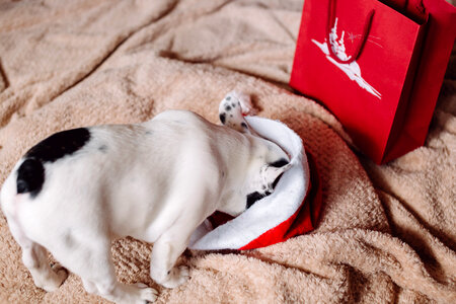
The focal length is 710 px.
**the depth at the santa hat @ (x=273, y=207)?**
It's about 114.0 centimeters away.

